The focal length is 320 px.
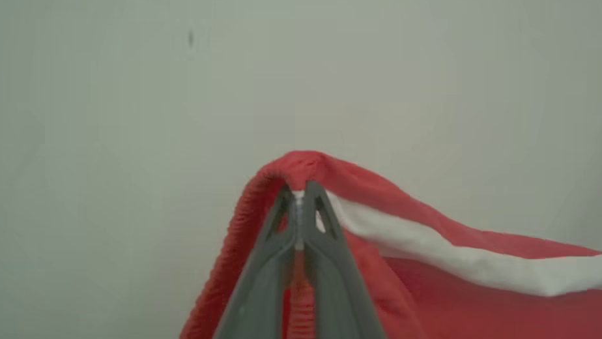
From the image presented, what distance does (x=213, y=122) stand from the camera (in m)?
0.276

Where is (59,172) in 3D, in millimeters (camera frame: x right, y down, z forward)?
(-194, 2, 245)

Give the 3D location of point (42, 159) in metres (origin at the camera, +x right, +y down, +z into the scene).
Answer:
(-0.204, -0.008, 0.239)

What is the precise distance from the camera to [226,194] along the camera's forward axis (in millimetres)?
295

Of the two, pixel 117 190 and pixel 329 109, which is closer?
pixel 117 190

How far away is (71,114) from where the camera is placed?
24.0 cm

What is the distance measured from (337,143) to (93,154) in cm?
21.7

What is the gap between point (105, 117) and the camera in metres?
0.248

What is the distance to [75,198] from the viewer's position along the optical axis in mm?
254

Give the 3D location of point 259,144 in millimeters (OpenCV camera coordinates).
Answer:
(-38, -23, 294)

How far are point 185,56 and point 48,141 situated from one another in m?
0.126

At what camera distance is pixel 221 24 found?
0.852ft

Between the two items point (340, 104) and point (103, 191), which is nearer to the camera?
point (103, 191)

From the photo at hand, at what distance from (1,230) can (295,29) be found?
297 millimetres

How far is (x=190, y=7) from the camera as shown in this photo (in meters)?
0.250

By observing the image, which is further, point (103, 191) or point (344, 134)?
point (344, 134)

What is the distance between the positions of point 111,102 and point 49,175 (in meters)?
0.077

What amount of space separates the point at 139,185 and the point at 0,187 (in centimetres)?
10.2

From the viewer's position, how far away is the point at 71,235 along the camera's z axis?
0.259m

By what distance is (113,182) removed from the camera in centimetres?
26.0

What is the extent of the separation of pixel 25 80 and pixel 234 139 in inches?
6.35
